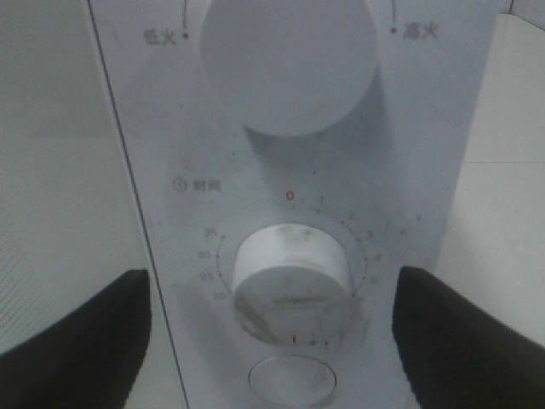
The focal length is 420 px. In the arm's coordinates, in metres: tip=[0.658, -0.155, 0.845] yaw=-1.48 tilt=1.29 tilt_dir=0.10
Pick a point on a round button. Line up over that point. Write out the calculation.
Round button: pixel (298, 381)
Going straight down, the gripper lands at: (273, 298)
Error right in the picture ≈ 0.010 m
Error up in the picture ≈ 0.014 m (measured in the arm's xy plane; from this camera angle, the point appears below the landing spot)
Picture right, in the arm's axes = (cos(yaw), sin(yaw)) = (cos(-1.48), sin(-1.48)) = (0.091, -0.996)
Picture up, in the arm's axes = (-sin(yaw), cos(yaw)) = (0.996, 0.091)
Move = error right × picture right + error up × picture up = 0.010 × (0.091, -0.996) + 0.014 × (0.996, 0.091) = (0.015, -0.009) m
Goal = tip + move = (0.658, -0.155) + (0.015, -0.009) = (0.673, -0.164) m
Distance to move = √(0.015² + (-0.009)²) = 0.017 m
Lined up before the move (within 0.02 m)? 0.017 < 0.02, so yes
